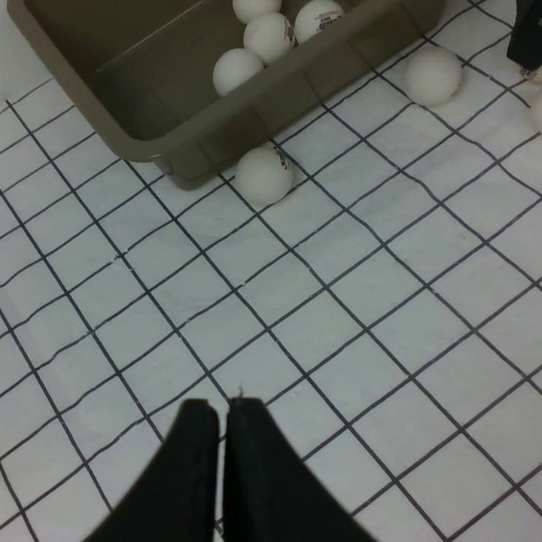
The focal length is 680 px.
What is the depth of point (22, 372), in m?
0.464
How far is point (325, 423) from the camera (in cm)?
39.9
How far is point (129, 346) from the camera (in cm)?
45.4
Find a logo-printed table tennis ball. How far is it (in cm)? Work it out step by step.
Location: (237, 65)
Edges: (213, 82), (255, 53)
Size in pixels = sqrt((255 - 213)**2 + (82 - 53)**2) = 51 px
Actual size ~ 3.7 cm
Distance from the camera = focal length * actual size / size in pixels = 680 * 3.7 / 51 = 49.3 cm
